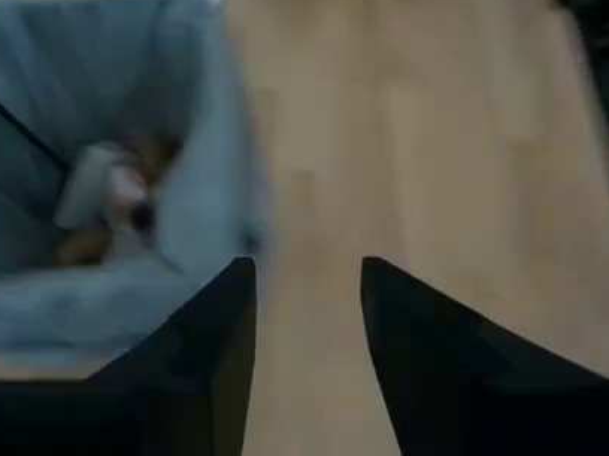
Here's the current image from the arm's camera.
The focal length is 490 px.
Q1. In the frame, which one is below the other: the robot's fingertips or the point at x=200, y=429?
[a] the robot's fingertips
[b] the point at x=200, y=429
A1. b

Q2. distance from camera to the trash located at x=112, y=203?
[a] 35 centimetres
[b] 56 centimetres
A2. a

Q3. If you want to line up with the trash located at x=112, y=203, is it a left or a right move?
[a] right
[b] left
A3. b

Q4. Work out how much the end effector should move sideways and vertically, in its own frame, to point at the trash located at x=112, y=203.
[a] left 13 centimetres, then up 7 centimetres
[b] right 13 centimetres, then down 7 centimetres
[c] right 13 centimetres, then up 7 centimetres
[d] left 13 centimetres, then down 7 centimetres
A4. d

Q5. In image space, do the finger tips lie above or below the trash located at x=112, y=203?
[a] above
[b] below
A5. b

